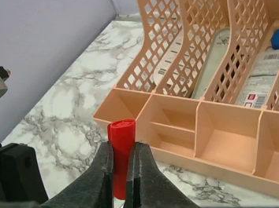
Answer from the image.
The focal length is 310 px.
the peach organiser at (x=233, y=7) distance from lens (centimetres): 43
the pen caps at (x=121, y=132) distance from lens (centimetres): 14
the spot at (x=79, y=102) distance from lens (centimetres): 68
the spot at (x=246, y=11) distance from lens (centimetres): 46
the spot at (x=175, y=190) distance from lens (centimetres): 9
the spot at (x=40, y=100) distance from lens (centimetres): 76
